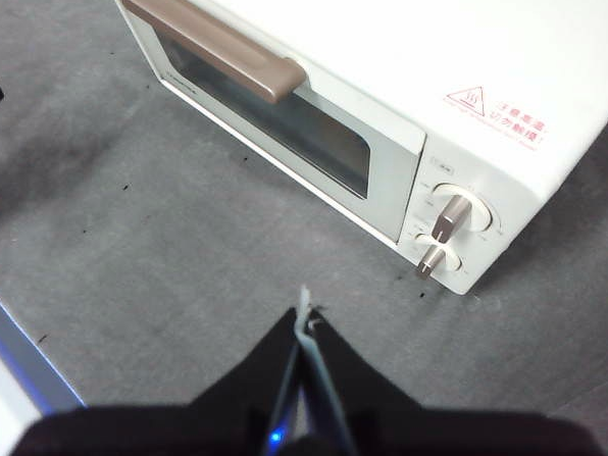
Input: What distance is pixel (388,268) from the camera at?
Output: 40.5 cm
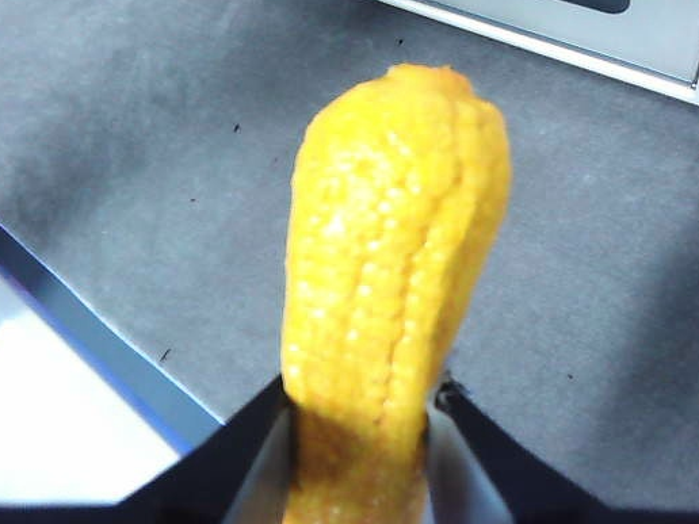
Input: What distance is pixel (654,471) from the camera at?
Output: 26.9 cm
